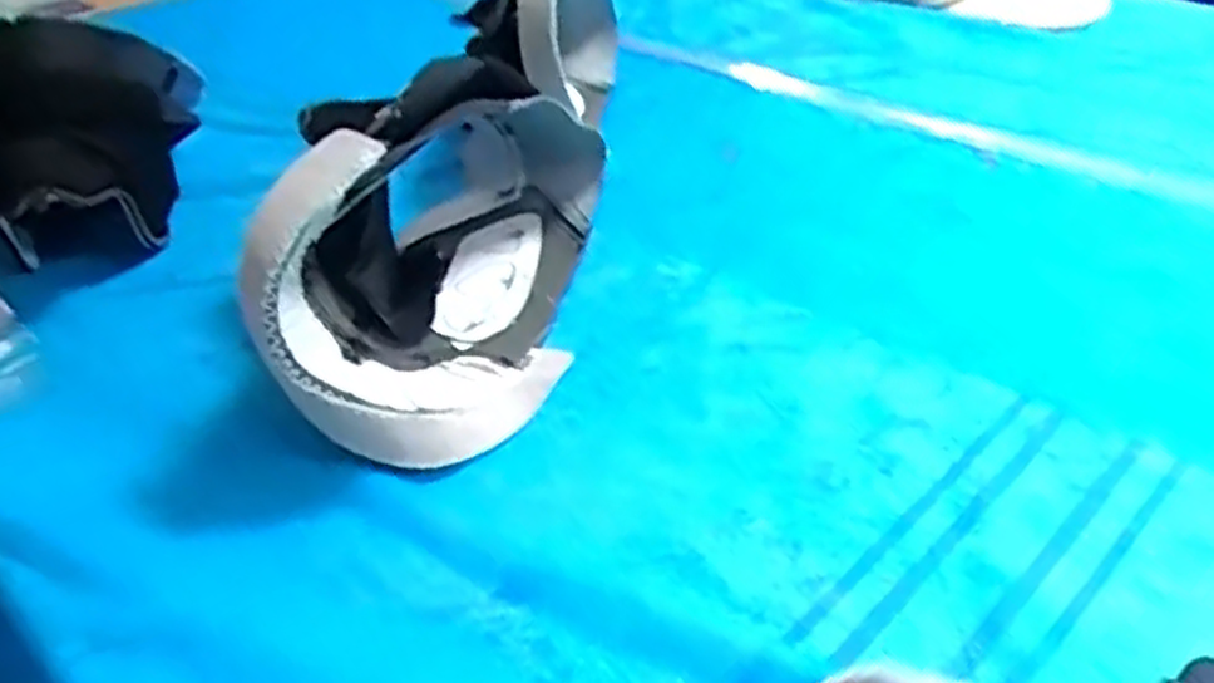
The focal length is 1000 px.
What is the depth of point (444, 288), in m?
0.503
